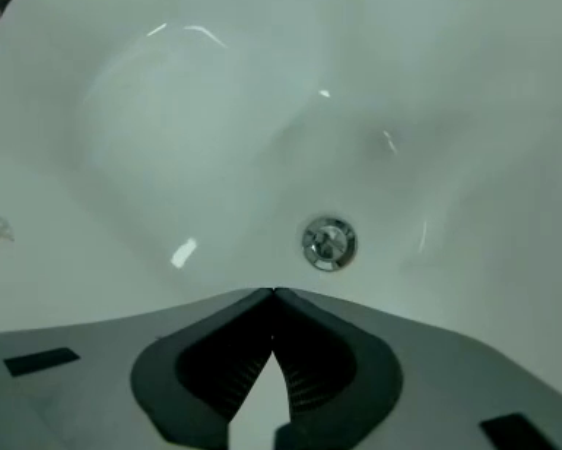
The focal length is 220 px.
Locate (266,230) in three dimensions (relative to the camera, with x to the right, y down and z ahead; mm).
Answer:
(-27, 10, 408)

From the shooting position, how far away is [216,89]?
372 mm

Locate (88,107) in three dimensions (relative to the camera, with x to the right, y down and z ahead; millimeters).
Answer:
(-478, -267, 380)

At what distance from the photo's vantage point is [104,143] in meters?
0.397

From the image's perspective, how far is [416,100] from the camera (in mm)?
336

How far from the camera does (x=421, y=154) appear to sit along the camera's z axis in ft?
1.221

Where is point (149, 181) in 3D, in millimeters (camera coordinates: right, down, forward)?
(-272, -81, 407)

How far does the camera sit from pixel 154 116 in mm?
386

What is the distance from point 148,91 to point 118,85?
95mm

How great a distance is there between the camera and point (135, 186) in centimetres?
41.0

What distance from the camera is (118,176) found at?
16.06 inches

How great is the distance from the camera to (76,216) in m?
0.415

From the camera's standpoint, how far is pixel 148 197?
41.1 centimetres
